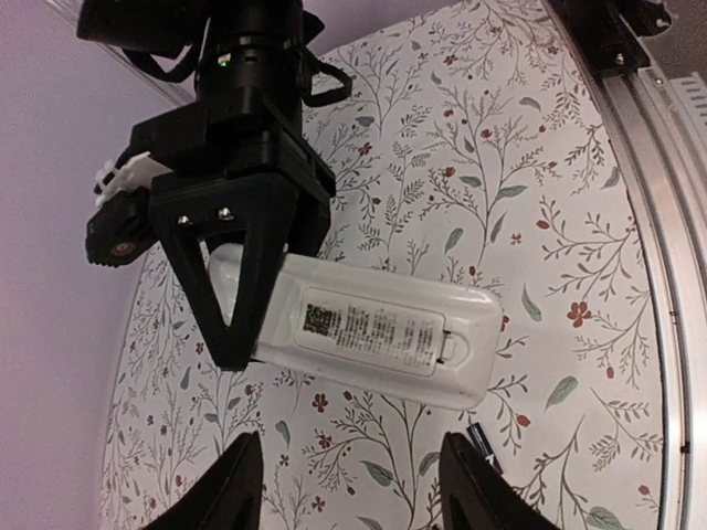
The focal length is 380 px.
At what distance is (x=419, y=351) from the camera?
0.435 ft

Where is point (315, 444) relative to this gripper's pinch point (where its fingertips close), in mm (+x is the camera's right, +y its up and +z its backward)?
(-31, -111, -213)

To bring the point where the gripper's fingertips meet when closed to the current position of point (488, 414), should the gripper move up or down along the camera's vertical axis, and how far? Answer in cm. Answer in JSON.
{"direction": "down", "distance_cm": 5.9}

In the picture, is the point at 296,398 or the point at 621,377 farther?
the point at 296,398

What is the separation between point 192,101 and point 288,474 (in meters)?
0.792

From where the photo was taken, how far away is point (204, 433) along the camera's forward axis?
0.379 metres

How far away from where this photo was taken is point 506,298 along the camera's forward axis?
0.273 m

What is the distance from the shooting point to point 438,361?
0.132m

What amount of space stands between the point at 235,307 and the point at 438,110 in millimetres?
338

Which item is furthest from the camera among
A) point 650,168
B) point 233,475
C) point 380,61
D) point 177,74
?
point 380,61

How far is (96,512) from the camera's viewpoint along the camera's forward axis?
44.7cm

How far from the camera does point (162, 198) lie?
0.146 metres

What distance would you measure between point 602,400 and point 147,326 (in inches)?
23.21

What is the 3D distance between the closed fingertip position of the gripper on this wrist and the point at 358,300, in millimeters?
62

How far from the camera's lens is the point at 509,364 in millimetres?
251

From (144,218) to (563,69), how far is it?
0.408 metres

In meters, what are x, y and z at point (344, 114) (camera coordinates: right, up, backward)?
(-0.008, 0.193, -0.477)

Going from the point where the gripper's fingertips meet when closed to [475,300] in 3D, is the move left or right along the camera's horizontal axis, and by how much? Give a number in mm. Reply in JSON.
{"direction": "right", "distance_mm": 46}

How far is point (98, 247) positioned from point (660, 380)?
36.1 cm

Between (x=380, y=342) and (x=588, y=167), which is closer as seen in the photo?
(x=380, y=342)

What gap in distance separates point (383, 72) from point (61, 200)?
0.567 m

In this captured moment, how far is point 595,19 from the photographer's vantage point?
0.296 metres

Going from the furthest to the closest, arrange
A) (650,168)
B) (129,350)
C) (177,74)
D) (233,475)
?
(129,350)
(650,168)
(177,74)
(233,475)

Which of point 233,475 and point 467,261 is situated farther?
point 467,261

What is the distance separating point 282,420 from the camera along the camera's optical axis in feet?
1.095

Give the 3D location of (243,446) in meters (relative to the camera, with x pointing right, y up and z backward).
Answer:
(-0.026, -0.046, -0.082)

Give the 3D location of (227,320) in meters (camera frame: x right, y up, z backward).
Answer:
(-0.052, -0.026, -0.153)
